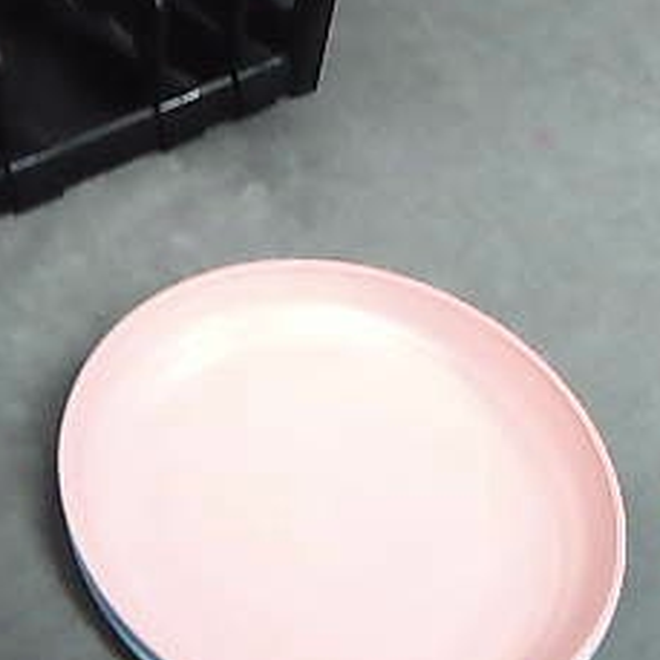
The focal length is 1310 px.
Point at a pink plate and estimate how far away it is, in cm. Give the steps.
Pixel: (344, 508)
Edges: (64, 423), (618, 582)
Size in the image = √((618 - 64)² + (582 - 423)²) = 576 px
Physical size ≈ 20.2 cm
Depth = focal length · physical size / size in the image = 1310 · 20.2 / 576 = 45.9 cm
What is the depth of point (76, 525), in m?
0.427
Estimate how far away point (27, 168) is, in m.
0.532
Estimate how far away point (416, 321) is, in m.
0.533
